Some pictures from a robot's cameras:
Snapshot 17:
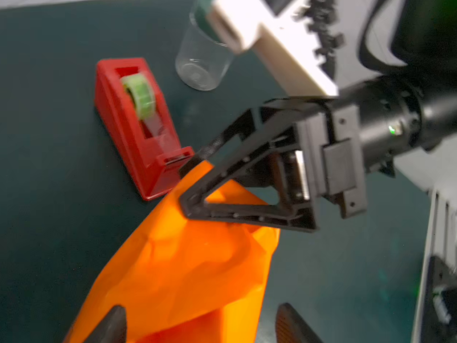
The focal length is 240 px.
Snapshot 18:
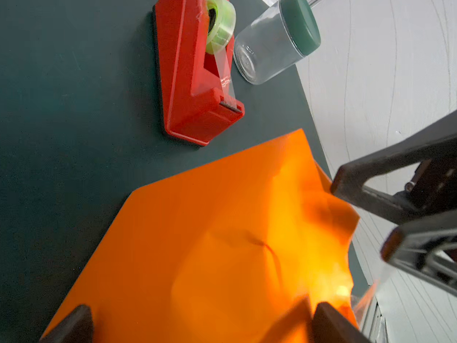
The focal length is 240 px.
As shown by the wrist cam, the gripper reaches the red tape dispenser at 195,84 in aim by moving up.
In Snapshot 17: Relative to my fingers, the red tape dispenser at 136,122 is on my left.
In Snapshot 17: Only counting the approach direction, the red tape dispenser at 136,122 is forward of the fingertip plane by 206 mm.
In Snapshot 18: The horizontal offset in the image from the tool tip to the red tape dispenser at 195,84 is 2 mm left.
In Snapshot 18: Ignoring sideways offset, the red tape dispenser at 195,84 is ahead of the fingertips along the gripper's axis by 175 mm.
